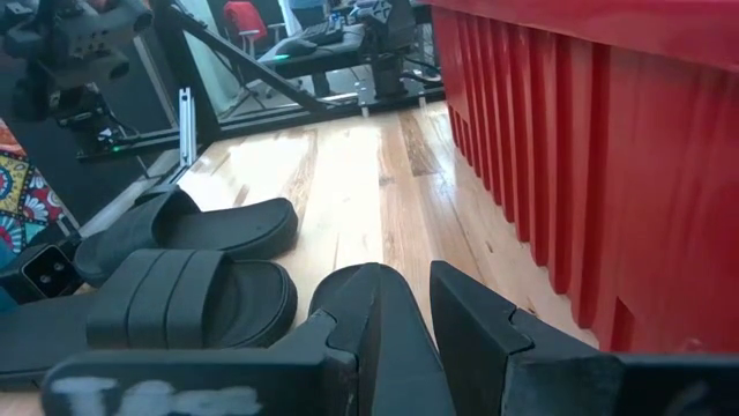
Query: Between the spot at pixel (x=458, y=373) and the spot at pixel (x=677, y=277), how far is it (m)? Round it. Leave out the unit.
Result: 0.11
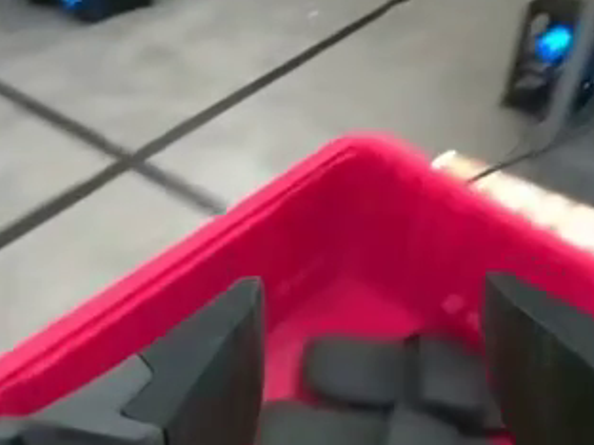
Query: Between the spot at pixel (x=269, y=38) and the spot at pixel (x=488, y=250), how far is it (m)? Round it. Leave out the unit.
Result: 2.88
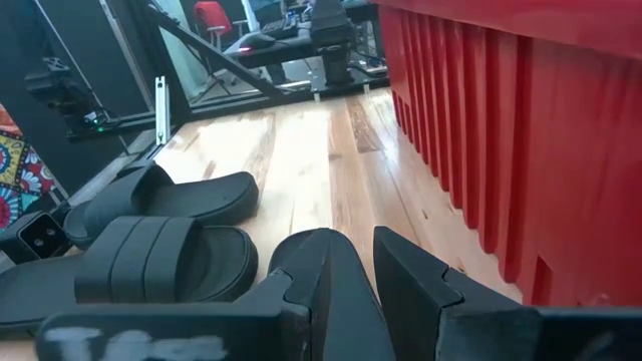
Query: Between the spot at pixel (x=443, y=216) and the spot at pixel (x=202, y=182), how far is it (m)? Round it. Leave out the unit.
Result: 0.29
